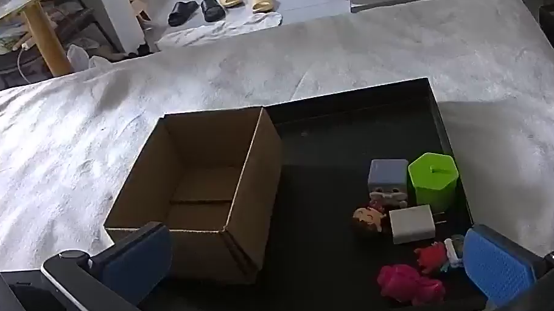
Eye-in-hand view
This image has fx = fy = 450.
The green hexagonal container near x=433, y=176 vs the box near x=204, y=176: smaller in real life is the green hexagonal container.
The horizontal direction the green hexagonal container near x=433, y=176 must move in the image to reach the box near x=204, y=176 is left.
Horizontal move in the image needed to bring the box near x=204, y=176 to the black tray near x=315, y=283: right.
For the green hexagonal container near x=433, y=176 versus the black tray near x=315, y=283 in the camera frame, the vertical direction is up.
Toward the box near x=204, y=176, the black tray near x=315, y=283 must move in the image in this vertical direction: up.
